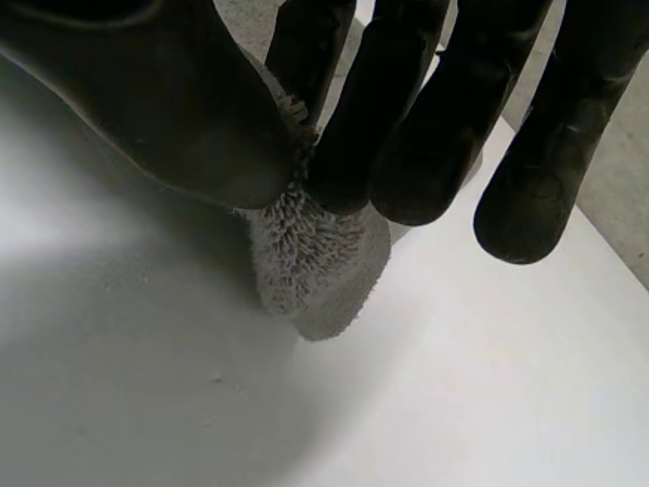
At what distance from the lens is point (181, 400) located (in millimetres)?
160

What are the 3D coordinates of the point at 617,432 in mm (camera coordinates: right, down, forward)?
(169, 110, 331)

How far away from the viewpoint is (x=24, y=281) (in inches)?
6.04

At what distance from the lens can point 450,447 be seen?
224 millimetres

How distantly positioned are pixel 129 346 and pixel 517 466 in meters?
0.17

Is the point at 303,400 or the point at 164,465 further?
the point at 303,400

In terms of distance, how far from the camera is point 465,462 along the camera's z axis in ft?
0.73

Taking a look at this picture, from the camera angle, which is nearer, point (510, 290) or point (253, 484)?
point (253, 484)

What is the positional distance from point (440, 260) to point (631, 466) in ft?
0.51

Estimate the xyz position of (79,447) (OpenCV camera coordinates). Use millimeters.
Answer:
(-57, 47, 135)

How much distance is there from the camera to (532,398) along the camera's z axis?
0.29 m

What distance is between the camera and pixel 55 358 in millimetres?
145

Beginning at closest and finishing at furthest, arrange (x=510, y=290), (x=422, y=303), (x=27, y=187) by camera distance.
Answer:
(x=27, y=187) < (x=422, y=303) < (x=510, y=290)

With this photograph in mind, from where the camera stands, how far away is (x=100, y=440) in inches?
5.47

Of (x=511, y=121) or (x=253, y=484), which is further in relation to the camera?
(x=511, y=121)

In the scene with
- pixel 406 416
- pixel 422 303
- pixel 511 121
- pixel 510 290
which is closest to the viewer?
pixel 406 416

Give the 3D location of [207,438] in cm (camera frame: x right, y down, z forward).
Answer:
(-3.2, 5.3, 15.8)

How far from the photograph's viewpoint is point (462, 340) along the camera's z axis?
28.1 centimetres

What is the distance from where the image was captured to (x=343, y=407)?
200mm

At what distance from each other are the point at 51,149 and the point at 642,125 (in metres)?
0.57

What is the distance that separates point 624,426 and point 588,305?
0.395ft

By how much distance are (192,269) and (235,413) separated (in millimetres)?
51

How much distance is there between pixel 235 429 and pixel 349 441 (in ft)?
0.14
